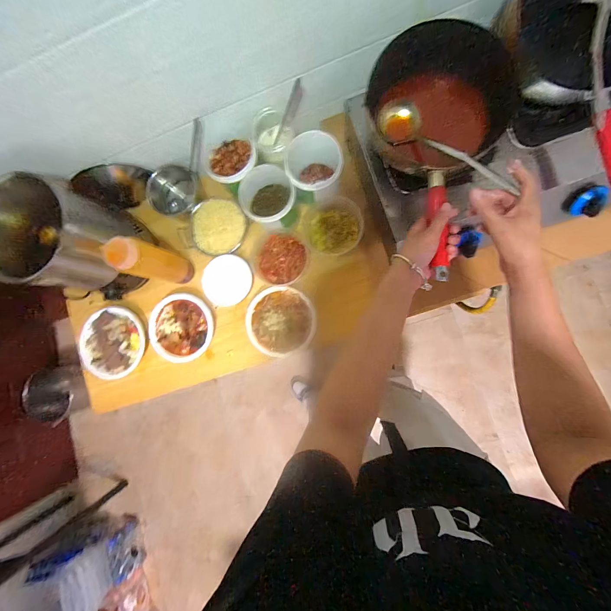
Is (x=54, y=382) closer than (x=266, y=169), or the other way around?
(x=266, y=169)

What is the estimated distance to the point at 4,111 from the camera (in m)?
0.470

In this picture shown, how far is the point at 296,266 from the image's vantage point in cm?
64.5

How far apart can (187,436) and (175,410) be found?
16.1cm

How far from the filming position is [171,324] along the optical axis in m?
0.662

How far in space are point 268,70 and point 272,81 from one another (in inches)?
0.79

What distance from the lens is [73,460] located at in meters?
1.562

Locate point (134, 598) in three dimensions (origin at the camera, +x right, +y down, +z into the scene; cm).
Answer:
(-83.3, 142.6, 138.8)

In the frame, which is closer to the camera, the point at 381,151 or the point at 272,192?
the point at 381,151

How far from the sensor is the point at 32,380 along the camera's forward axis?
1334 mm

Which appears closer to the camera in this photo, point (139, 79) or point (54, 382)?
point (139, 79)

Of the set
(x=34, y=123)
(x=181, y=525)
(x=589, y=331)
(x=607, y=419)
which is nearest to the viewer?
(x=607, y=419)

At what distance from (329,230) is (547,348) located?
0.443 meters

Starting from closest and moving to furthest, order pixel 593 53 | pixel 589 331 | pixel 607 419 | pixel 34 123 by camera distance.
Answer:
1. pixel 607 419
2. pixel 593 53
3. pixel 34 123
4. pixel 589 331

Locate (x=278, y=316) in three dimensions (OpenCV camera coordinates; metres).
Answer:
(-0.058, 0.025, 0.619)

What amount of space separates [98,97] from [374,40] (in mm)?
521

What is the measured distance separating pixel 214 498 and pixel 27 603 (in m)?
0.783

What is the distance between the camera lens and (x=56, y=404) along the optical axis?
145.2 centimetres

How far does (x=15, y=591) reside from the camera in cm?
117.7

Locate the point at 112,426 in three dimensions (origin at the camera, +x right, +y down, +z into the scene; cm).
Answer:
(-101.3, 63.5, 149.9)

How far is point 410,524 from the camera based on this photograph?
255mm

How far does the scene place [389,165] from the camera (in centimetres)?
52.6

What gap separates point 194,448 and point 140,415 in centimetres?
34.6
